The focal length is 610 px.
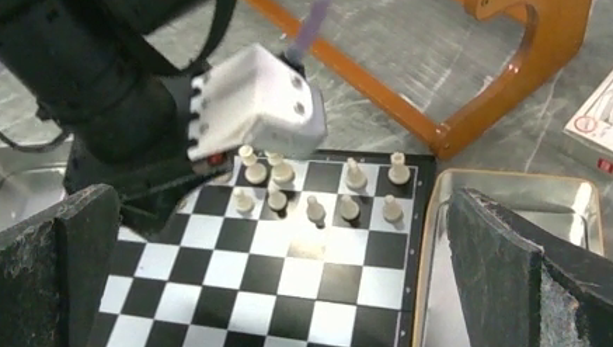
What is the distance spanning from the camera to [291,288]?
48.3cm

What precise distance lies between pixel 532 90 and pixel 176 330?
376 millimetres

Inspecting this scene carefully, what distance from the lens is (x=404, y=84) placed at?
59.8cm

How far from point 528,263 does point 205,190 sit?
1.554ft

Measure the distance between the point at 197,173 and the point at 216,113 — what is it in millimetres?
36

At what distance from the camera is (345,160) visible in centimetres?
54.2

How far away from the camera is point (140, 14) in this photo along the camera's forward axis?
28.2cm

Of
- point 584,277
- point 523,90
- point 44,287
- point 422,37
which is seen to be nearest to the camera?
point 584,277

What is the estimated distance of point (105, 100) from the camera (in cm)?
30.9

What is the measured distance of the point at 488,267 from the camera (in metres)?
0.117

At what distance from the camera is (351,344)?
449 mm

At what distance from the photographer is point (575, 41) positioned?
1.815ft

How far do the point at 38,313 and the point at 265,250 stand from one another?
0.400 meters

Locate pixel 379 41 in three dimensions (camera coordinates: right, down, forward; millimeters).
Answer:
(78, -140, 639)

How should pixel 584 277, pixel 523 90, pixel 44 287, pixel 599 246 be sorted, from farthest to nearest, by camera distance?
pixel 523 90, pixel 599 246, pixel 44 287, pixel 584 277

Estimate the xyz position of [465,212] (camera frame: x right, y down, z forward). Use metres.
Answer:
(0.034, 0.008, 0.132)

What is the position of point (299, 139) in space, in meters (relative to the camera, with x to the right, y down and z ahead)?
(-0.004, -0.018, 0.326)

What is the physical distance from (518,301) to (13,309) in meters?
0.081

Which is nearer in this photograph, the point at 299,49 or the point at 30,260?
the point at 30,260

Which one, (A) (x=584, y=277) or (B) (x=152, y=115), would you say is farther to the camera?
(B) (x=152, y=115)

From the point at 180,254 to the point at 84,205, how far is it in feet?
1.309

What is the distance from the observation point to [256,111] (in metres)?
0.312

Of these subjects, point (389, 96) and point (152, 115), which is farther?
point (389, 96)
